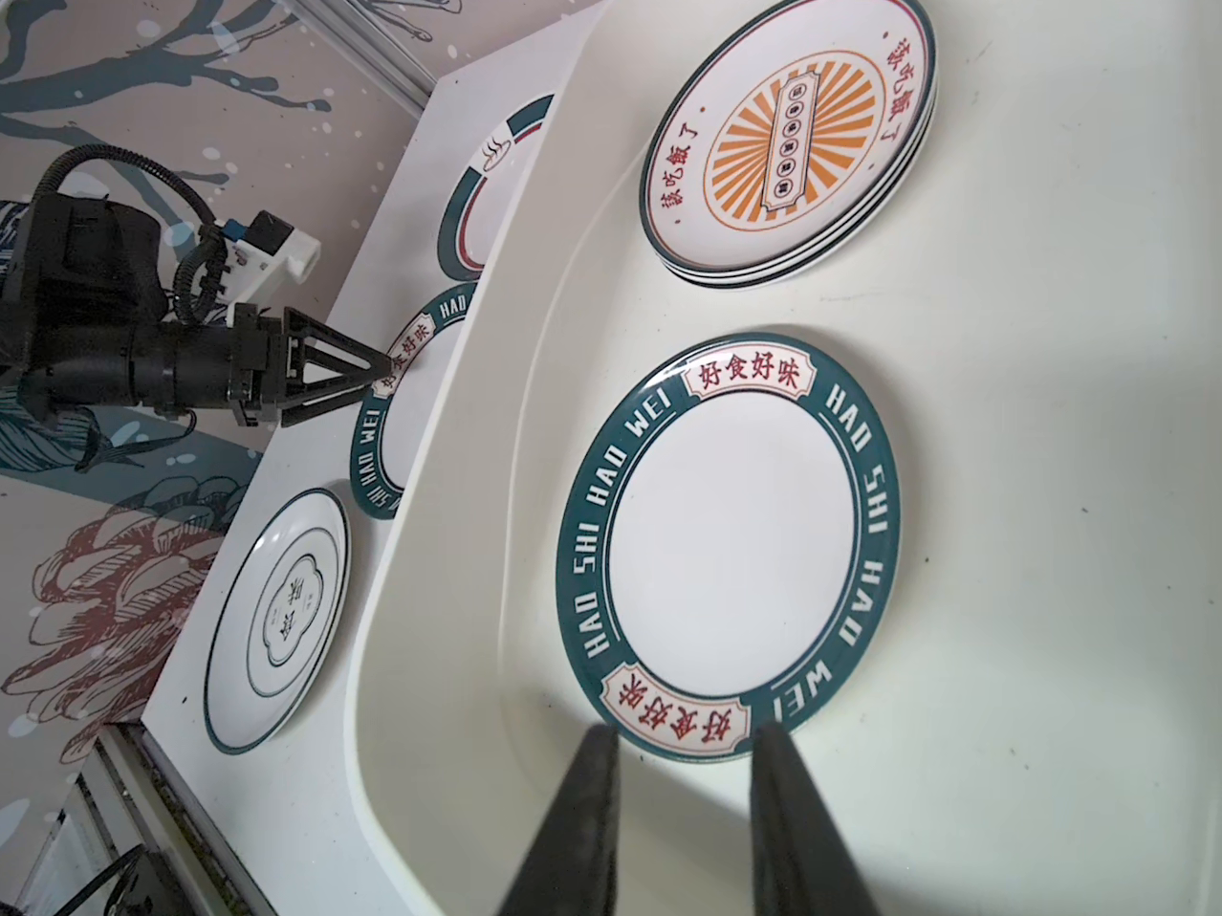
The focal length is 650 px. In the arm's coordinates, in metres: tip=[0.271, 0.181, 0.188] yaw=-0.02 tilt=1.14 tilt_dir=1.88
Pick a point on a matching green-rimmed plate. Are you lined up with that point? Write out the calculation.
Matching green-rimmed plate: pixel (733, 507)
Going straight down, the gripper lands at: (973, 787)
Gap right in the image ≈ -0.078 m
Gap up in the image ≈ 0.107 m
Image right, in the arm's axes = (cos(yaw), sin(yaw)) = (cos(-0.02), sin(-0.02)) = (1.000, -0.020)
Image up, in the arm's axes = (-sin(yaw), cos(yaw)) = (0.020, 1.000)
Move = gap right × image right + gap up × image up = -0.078 × (1.000, -0.020) + 0.107 × (0.020, 1.000) = (-0.076, 0.109) m
Target = tip + move = (0.271, 0.181) + (-0.076, 0.109) = (0.195, 0.290) m
Distance to move = √((-0.076)² + 0.109²) = 0.133 m
Lined up (within 0.02 m)? 0.133 ≥ 0.02, so no
